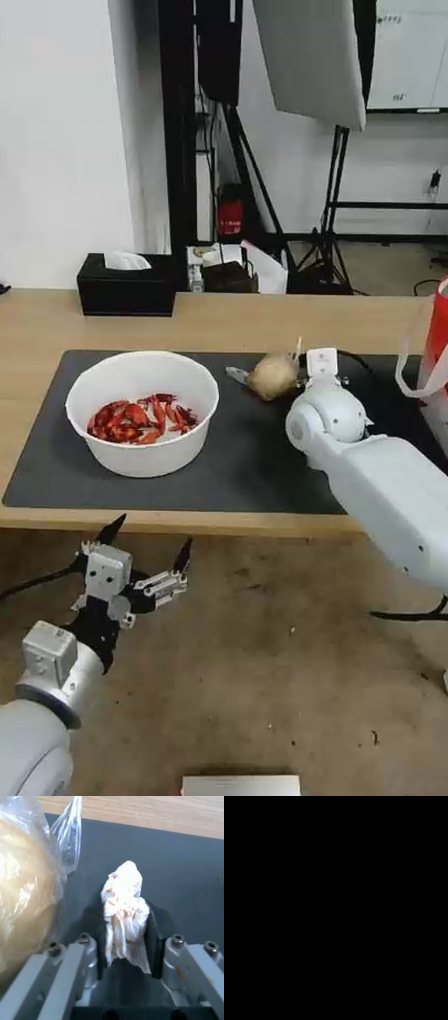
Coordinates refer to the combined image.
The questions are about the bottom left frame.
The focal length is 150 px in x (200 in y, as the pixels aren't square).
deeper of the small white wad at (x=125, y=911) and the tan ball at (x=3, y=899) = small white wad
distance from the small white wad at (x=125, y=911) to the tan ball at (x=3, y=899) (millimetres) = 66
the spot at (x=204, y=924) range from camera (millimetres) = 151
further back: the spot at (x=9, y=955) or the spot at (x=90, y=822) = spot at (x=90, y=822)
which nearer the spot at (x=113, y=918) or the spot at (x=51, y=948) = spot at (x=51, y=948)
